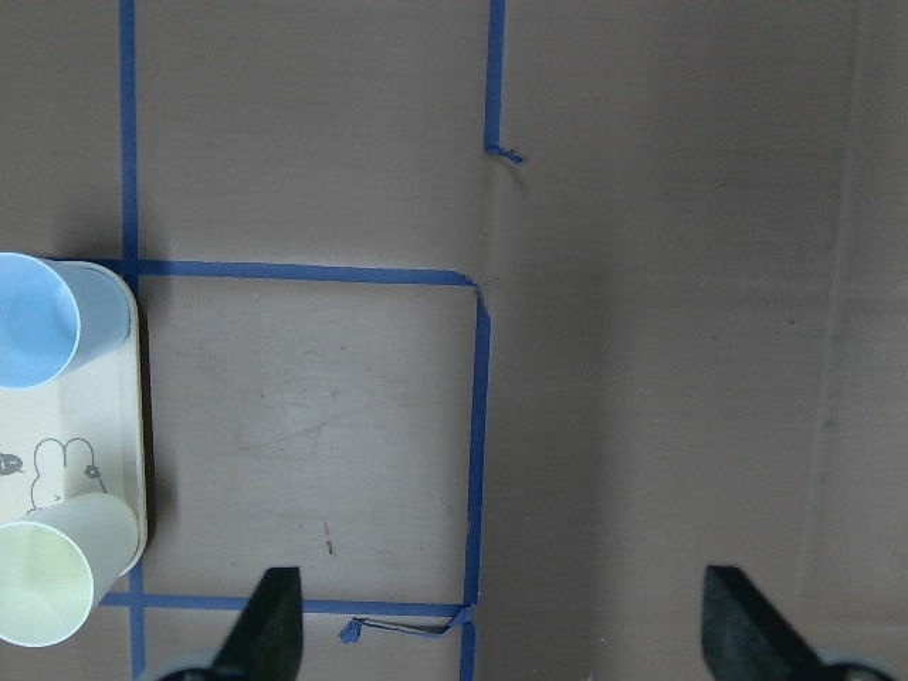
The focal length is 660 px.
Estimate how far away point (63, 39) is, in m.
0.426
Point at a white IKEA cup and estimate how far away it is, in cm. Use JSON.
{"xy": [67, 588], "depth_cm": 44.1}
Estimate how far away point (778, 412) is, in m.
0.460
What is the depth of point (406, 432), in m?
0.459
